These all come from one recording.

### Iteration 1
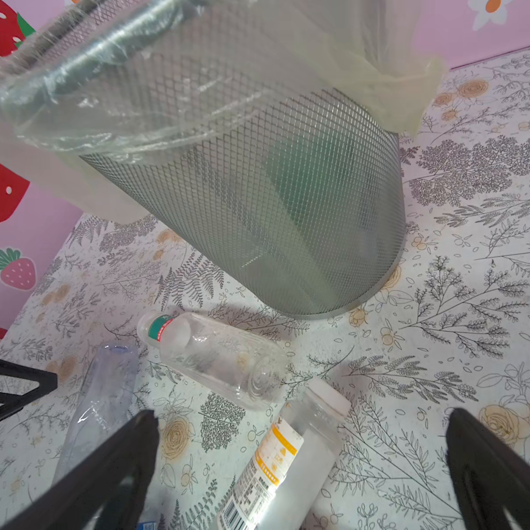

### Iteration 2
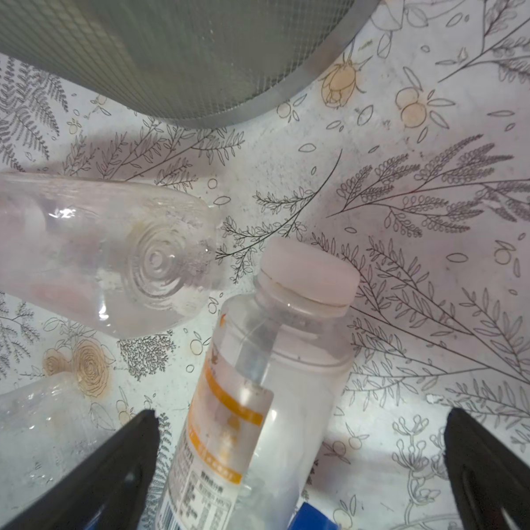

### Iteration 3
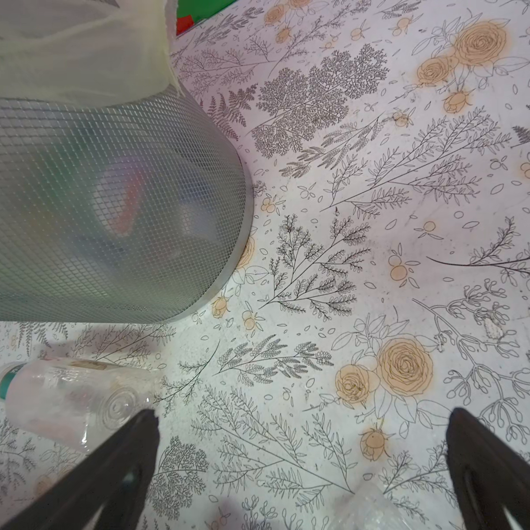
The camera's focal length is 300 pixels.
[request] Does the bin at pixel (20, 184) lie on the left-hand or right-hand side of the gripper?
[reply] left
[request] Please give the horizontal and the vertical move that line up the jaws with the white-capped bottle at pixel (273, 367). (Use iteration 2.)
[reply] You'd go 1.1 cm left and 1.1 cm up.
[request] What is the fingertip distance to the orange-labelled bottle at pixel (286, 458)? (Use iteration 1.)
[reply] I'd put it at 16.2 cm.
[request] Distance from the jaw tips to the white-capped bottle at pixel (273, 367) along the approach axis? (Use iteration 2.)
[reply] Around 1.4 cm forward.
